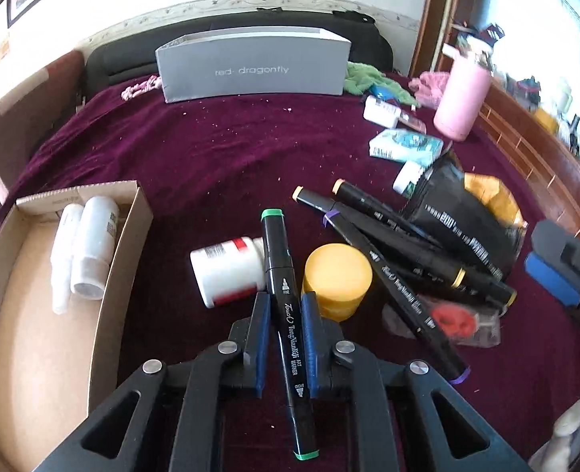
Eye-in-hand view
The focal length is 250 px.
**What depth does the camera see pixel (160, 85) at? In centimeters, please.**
35.3 centimeters, roughly.

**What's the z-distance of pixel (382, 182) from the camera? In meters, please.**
Roughly 0.228 meters from the viewpoint.

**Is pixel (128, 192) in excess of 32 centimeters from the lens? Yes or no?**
no

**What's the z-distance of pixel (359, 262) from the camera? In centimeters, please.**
Somewhere near 13.7 centimeters.

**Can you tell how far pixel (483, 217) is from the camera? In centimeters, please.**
The camera is 14.0 centimeters from pixel (483, 217).

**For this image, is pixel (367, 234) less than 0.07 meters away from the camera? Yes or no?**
no

